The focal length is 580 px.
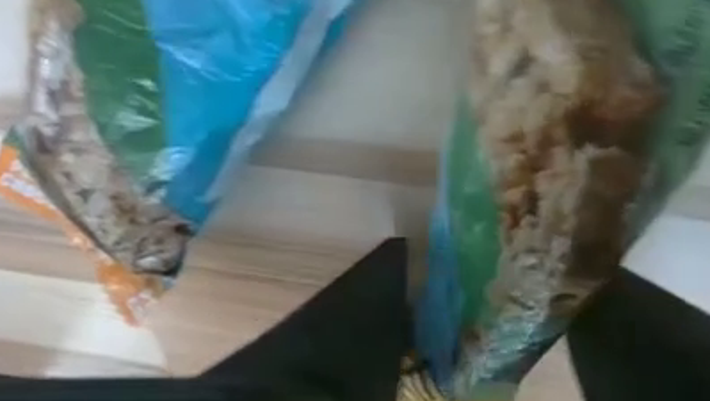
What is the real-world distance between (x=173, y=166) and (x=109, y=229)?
15 millimetres

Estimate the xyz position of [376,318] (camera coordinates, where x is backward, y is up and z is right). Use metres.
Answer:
(-0.076, -0.015, 0.003)

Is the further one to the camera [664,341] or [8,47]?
[8,47]

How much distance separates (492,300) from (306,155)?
3.5cm

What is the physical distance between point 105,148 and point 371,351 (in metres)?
0.04

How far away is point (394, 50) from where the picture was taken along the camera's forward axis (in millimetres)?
78

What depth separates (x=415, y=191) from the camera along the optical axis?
0.09 m

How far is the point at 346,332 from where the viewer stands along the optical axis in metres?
0.07

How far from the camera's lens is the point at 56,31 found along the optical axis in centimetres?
7.4

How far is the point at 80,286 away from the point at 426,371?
0.227 feet

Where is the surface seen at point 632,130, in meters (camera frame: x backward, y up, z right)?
(-0.060, 0.008, 0.031)

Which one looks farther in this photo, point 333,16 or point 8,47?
point 8,47

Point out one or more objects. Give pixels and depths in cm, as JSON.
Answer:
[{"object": "blue-and-orange bar", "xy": [164, 32], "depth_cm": 7.0}, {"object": "green-wrapped bar", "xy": [589, 104], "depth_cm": 6.0}]

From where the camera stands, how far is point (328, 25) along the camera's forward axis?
6.9 cm

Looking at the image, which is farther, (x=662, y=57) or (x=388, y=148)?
(x=388, y=148)

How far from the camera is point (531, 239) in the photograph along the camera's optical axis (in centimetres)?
7.0

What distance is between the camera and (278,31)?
0.07 m

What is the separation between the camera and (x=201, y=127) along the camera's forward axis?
0.08m
